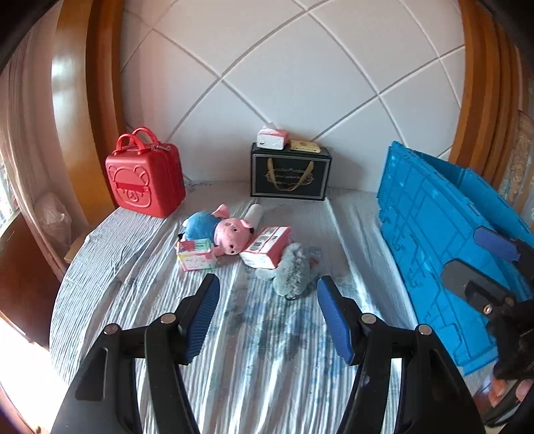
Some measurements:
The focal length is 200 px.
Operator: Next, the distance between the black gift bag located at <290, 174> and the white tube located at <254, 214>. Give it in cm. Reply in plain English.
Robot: Measured point to point, the black gift bag located at <290, 174> and the white tube located at <254, 214> are 21.5 cm apart.
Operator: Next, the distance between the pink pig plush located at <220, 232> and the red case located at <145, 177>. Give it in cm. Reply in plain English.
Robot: Measured point to point, the pink pig plush located at <220, 232> and the red case located at <145, 177> are 29.9 cm apart.
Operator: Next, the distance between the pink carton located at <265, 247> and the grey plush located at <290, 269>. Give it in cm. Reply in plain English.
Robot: Measured point to point, the pink carton located at <265, 247> and the grey plush located at <290, 269> are 8.3 cm apart.
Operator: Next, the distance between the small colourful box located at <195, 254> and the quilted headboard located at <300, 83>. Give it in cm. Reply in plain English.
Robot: Measured point to point, the small colourful box located at <195, 254> and the quilted headboard located at <300, 83> are 68.3 cm apart.
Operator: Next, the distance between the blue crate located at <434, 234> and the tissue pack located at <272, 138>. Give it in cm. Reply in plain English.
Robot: Measured point to point, the blue crate located at <434, 234> and the tissue pack located at <272, 138> are 55.1 cm apart.
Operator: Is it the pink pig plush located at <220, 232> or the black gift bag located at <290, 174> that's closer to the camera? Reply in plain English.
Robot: When the pink pig plush located at <220, 232> and the black gift bag located at <290, 174> are compared by distance to the camera, the closer is the pink pig plush.
